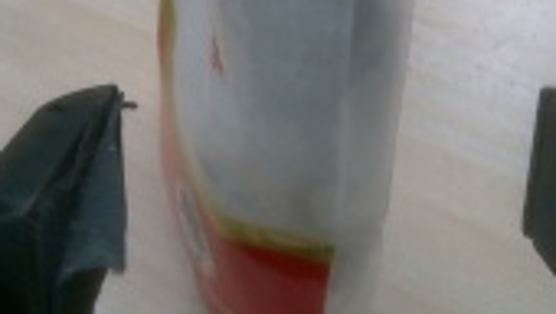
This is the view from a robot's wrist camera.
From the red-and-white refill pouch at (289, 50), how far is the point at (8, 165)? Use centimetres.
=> 3.7 centimetres
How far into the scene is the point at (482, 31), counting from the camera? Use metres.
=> 0.263 metres
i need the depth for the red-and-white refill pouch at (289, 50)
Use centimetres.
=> 9.1 centimetres
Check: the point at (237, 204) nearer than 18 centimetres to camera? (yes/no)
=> yes
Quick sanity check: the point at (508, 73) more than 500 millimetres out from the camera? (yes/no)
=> no
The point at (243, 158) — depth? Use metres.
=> 0.110 metres
